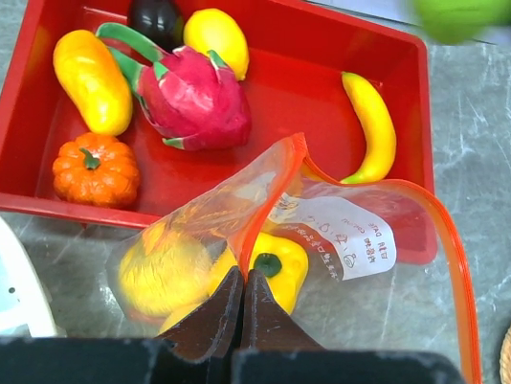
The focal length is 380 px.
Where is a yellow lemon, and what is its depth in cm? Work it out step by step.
Position in the image: (211, 29)
Opposite edges: (189, 17), (248, 57)
Apparent size = √((248 - 189)² + (57 - 17)²) = 71 px
Actual size ≈ 7.8 cm
Depth = focal length · actual size / apparent size = 380 · 7.8 / 71 = 41.7 cm
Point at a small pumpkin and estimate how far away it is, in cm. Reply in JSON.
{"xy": [96, 171], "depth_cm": 34.8}
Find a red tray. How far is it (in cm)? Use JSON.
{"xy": [304, 43], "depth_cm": 47.5}
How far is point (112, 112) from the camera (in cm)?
37.7
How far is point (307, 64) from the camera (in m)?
0.50
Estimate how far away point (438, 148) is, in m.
0.54
